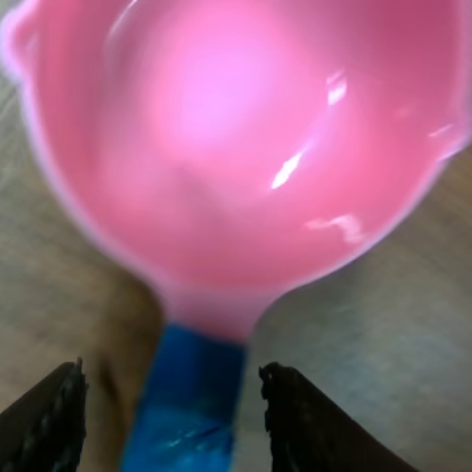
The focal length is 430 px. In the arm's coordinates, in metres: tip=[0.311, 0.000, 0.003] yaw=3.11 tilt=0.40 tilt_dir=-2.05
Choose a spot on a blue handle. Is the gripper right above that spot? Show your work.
Blue handle: pixel (181, 433)
Where the gripper would land: (179, 387)
Offset right in the image ≈ -0.002 m
Offset up in the image ≈ -0.005 m
Image right, in the arm's axes = (cos(yaw), sin(yaw)) = (cos(3.11), sin(3.11)) = (-1.000, 0.032)
Image up, in the arm's axes = (-sin(yaw), cos(yaw)) = (-0.032, -1.000)
Move = offset right · image right + offset up · image up = -0.002 · (-1.000, 0.032) + (-0.005) · (-0.032, -1.000) = (0.002, 0.005) m
New position = tip + move = (0.311, 0.000) + (0.002, 0.005) = (0.313, 0.005) m
Length of the move = √(0.002² + 0.005²) = 0.005 m
Lined up (within 0.02 m)? 0.005 < 0.02, so yes
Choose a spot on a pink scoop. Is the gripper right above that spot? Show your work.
Pink scoop: pixel (249, 125)
Where the gripper would land: (179, 387)
Offset right in the image ≈ 0.017 m
Offset up in the image ≈ 0.060 m
Image right, in the arm's axes = (cos(yaw), sin(yaw)) = (cos(3.11), sin(3.11)) = (-1.000, 0.032)
Image up, in the arm's axes = (-sin(yaw), cos(yaw)) = (-0.032, -1.000)
Move = offset right · image right + offset up · image up = 0.017 · (-1.000, 0.032) + 0.060 · (-0.032, -1.000) = (-0.019, -0.059) m
New position = tip + move = (0.311, 0.000) + (-0.019, -0.059) = (0.292, -0.059) m
Length of the move = √((-0.019)² + (-0.059)²) = 0.062 m
Lined up (within 0.02 m)? 0.062 ≥ 0.02, so no
